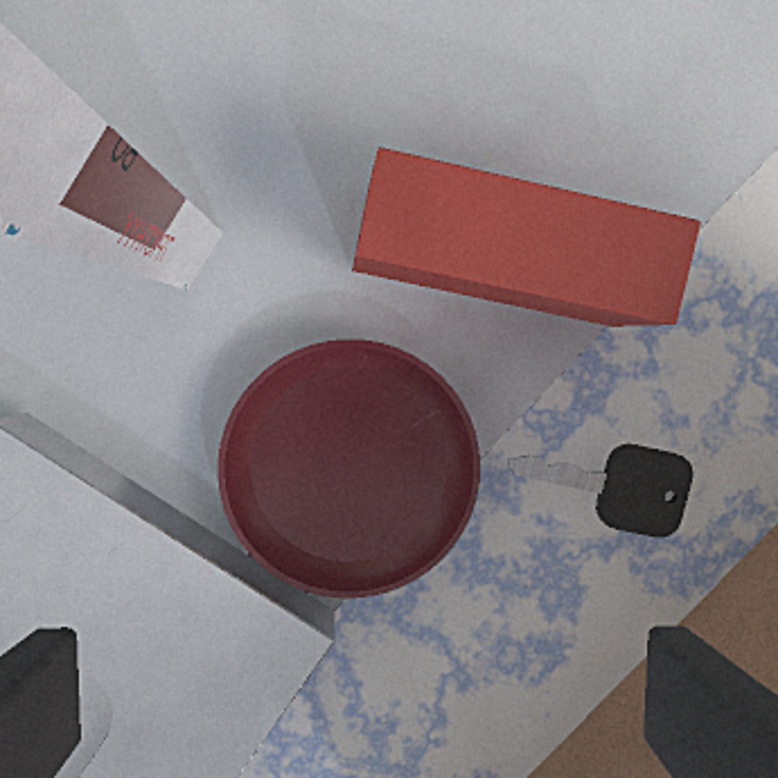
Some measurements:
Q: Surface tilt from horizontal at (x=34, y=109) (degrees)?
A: 90°
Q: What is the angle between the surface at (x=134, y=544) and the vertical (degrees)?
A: 90°
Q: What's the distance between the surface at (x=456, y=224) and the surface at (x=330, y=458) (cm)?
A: 8.1cm
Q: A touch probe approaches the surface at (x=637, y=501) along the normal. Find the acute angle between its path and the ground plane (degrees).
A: 90°
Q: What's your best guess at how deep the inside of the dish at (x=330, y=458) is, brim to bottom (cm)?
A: 1.0cm
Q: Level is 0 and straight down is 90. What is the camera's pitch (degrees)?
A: 84°
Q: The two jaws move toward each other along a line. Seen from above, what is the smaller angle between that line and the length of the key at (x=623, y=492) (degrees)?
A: 12°
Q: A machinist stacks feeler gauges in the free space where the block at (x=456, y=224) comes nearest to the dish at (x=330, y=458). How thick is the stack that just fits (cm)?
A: 1.9cm
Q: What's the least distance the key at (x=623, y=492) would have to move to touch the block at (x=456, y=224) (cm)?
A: 3.7cm
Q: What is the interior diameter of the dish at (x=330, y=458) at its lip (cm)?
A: 7.2cm
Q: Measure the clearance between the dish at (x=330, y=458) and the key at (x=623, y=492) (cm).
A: 1.4cm
